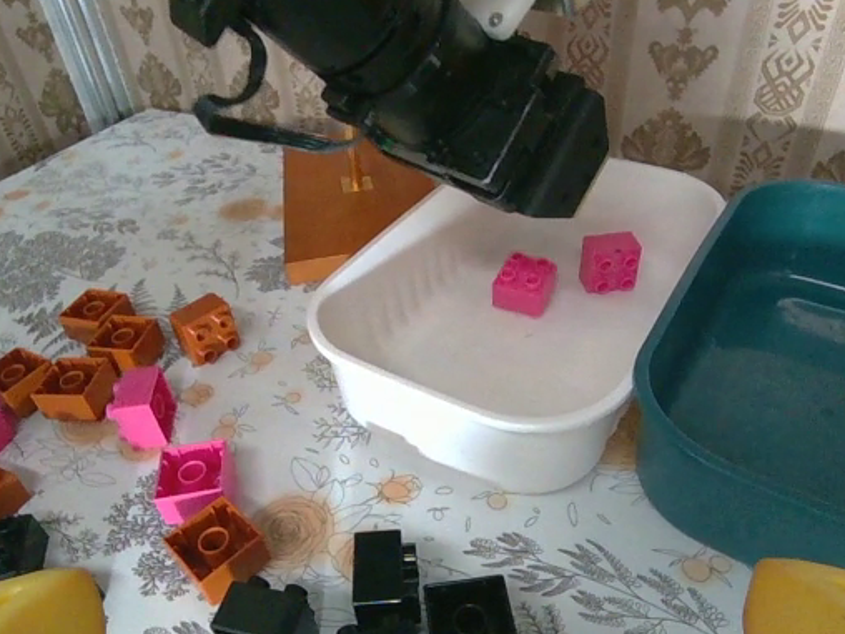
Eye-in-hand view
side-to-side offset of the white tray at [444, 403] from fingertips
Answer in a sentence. The left-right offset of the white tray at [444, 403] with respect to the end effector is 12 mm right.
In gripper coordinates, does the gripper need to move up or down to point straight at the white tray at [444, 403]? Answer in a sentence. In gripper coordinates, pointing straight at the white tray at [444, 403] requires the gripper to move down.
